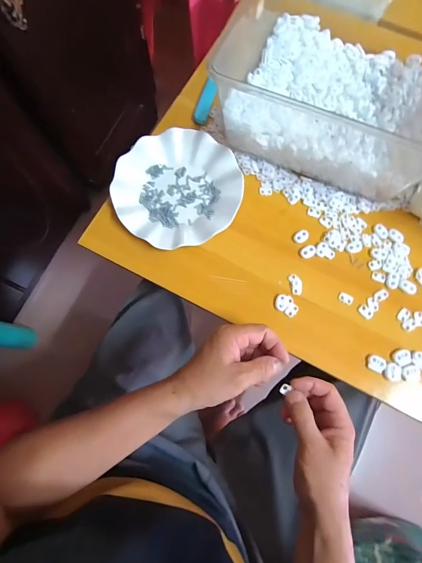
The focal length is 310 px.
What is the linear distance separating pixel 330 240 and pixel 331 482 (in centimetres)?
29.2

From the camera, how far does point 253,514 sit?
42.7cm

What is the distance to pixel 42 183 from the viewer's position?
79.6cm

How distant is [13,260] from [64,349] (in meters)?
0.312

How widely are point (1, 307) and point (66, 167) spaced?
1.353 ft

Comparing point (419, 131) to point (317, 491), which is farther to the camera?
point (419, 131)

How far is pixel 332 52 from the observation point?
0.504 meters

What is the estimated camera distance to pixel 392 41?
1.795 ft

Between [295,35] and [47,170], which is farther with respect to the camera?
[47,170]

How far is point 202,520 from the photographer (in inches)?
13.14

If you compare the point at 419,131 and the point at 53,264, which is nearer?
the point at 419,131

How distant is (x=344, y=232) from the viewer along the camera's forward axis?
1.470 feet

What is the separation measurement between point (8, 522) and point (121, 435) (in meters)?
0.119

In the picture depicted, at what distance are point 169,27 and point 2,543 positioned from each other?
4.337 ft

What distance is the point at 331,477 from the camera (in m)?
0.316

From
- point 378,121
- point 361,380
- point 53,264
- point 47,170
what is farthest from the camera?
point 53,264

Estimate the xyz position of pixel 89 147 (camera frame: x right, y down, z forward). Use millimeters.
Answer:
(-331, -362, 846)

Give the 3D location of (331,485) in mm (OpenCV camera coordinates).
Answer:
(121, 205, 314)

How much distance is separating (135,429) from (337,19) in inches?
28.82

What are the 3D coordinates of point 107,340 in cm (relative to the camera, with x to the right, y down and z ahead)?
(-17.5, 9.9, 52.9)

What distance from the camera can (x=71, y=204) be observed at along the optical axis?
2.933 feet

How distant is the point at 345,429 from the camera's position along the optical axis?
1.114ft

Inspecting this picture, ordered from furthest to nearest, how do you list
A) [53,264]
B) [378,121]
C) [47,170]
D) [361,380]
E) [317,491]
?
[53,264], [47,170], [378,121], [361,380], [317,491]
